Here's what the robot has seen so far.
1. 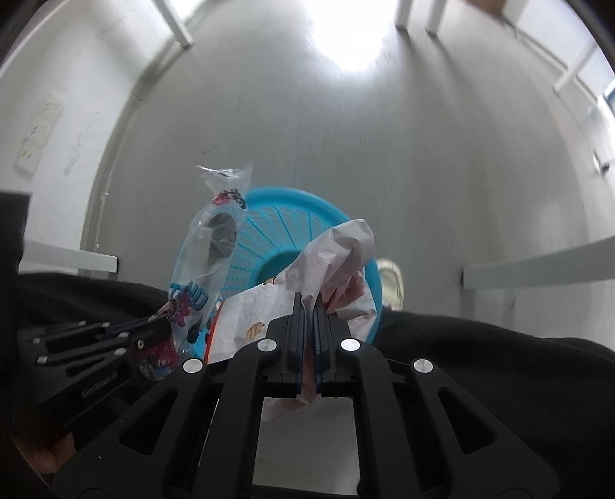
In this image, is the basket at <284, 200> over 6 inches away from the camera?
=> yes
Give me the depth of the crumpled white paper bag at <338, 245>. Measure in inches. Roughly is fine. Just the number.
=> 5
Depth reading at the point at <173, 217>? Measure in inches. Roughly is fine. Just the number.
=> 22
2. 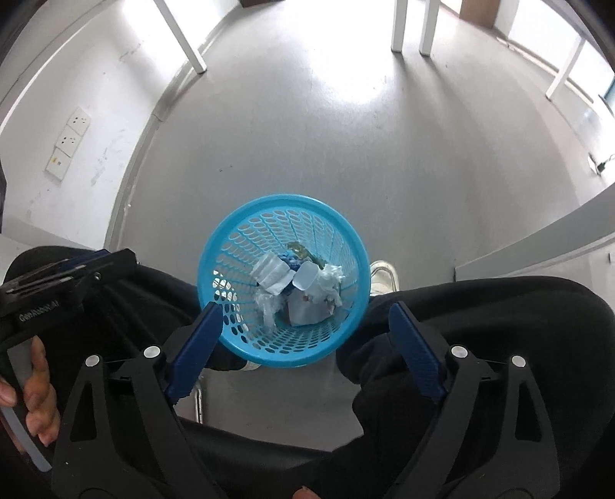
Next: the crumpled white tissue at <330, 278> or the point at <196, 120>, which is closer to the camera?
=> crumpled white tissue at <330, 278>
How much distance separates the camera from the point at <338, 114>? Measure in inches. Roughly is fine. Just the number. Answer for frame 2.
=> 27
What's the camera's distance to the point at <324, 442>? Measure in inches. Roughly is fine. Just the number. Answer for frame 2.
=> 17
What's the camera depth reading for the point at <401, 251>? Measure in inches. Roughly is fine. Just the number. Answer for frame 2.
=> 21
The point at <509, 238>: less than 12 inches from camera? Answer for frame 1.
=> no
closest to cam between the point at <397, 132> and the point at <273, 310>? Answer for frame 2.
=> point at <273, 310>
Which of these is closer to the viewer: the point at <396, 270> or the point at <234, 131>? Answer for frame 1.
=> point at <396, 270>
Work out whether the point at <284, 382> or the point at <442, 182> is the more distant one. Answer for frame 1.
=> point at <442, 182>
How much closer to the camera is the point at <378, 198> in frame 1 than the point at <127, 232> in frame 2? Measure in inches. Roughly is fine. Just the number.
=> 7
